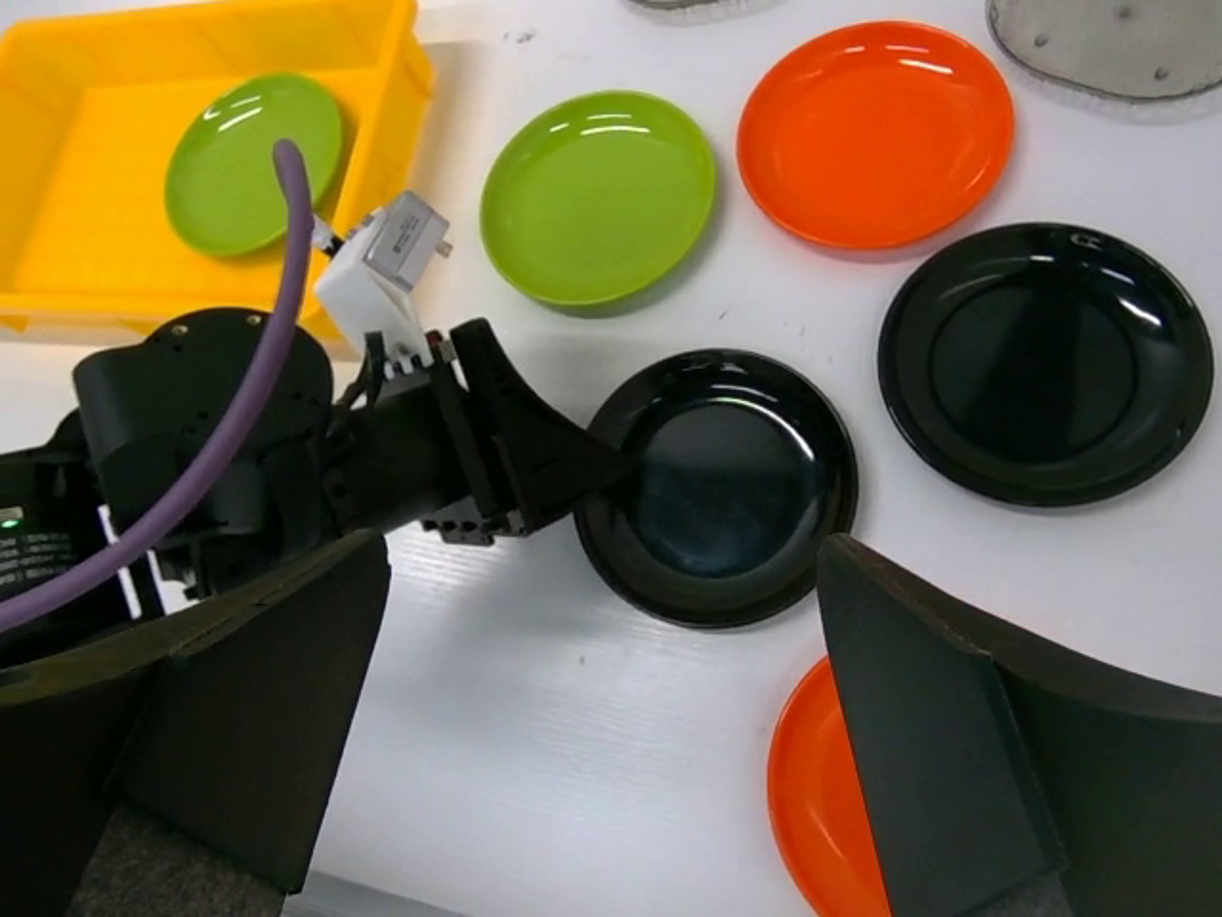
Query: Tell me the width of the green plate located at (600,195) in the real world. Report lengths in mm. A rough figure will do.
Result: 150
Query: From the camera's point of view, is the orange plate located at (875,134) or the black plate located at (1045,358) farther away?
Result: orange plate
